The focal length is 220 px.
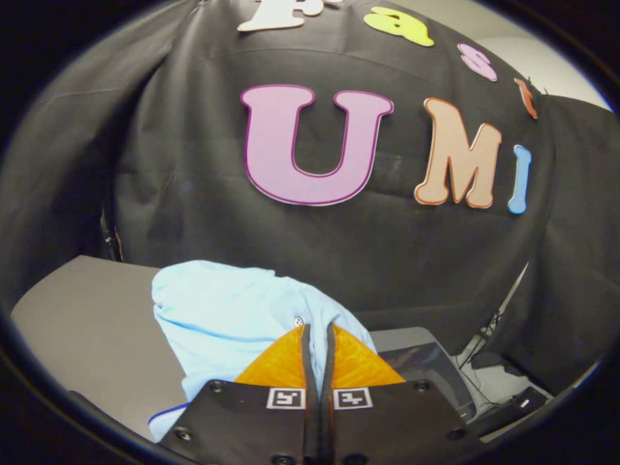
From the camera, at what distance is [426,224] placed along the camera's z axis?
19.70 inches

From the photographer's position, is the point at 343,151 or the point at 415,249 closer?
the point at 343,151

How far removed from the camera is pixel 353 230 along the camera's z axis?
1.613 ft

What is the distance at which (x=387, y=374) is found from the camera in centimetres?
7.3

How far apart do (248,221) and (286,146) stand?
0.645 ft

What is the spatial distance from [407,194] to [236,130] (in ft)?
1.324

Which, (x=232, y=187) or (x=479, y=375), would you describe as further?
(x=479, y=375)

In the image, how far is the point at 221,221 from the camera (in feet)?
1.524

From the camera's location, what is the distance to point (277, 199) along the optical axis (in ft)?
1.498

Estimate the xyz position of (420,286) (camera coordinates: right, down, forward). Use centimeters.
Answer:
(31.2, 17.4, 56.4)

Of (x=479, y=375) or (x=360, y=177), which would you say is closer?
(x=360, y=177)

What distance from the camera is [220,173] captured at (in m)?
0.430

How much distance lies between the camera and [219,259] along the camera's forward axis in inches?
19.43

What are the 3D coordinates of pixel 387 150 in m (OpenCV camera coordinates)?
(0.164, -0.204, 0.432)

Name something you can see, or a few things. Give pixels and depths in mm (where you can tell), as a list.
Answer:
- grey desk (87,313)
- light blue garment (224,313)
- washing machine (430,364): 341 mm

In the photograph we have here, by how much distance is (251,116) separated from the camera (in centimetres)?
38.9

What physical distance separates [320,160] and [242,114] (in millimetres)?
201

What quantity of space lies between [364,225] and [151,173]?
1.669 ft
